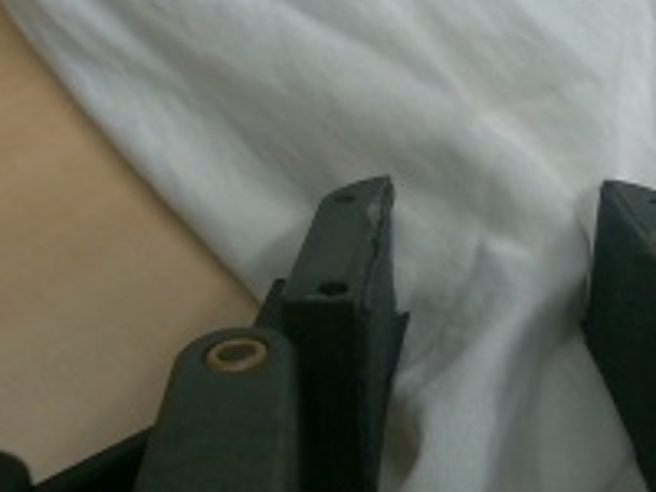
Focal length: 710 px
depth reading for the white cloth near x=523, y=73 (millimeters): 125
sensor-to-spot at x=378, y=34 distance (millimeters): 122
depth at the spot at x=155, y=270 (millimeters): 121
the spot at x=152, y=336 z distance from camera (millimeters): 117
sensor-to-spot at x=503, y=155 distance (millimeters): 109
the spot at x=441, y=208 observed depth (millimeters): 109
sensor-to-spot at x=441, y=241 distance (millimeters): 106
